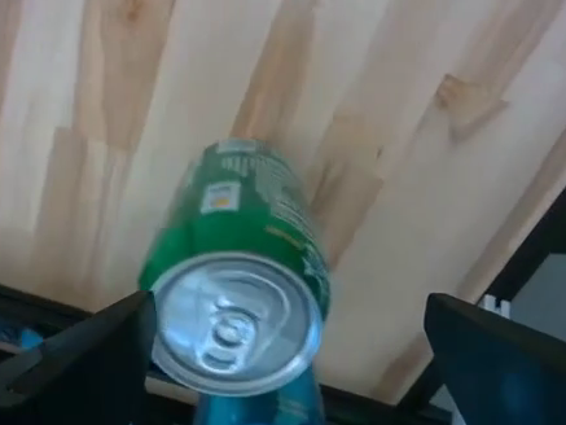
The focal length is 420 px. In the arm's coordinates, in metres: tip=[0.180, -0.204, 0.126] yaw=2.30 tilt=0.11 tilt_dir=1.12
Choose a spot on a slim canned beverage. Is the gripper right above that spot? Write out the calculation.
Slim canned beverage: at (233, 274)
Where the gripper would land: (288, 291)
Offset right in the picture ≈ -0.015 m
Offset up in the picture ≈ 0.006 m
Picture right, in the arm's axes = (cos(yaw), sin(yaw)) = (cos(2.30), sin(2.30)) = (-0.666, 0.746)
Picture up, in the arm's axes = (-sin(yaw), cos(yaw)) = (-0.746, -0.666)
Move = offset right × picture right + offset up × picture up = -0.015 × (-0.666, 0.746) + 0.006 × (-0.746, -0.666) = (0.006, -0.015) m
New position = tip + move = (0.180, -0.204) + (0.006, -0.015) = (0.186, -0.219) m
Length of the move = √(0.006² + (-0.015)²) = 0.016 m
Lined up (within 0.02 m)? 0.016 < 0.02, so yes
